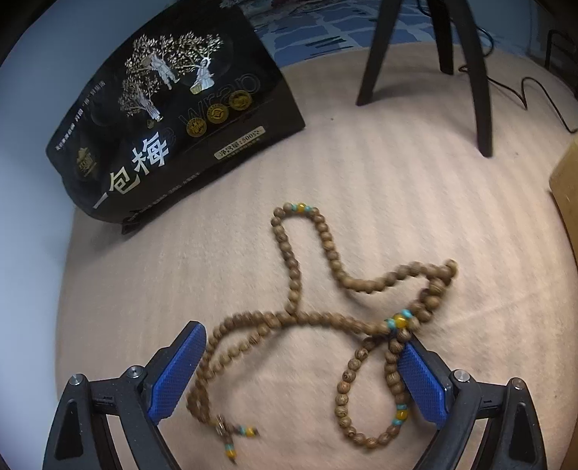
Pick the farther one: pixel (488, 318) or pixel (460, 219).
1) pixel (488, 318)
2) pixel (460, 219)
2
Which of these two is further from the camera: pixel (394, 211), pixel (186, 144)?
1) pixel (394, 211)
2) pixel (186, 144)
2
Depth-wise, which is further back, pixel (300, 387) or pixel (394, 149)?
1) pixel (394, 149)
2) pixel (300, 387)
1
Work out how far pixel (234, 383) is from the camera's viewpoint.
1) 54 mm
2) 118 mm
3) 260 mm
2
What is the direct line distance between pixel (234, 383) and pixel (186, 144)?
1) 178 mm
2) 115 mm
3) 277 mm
1
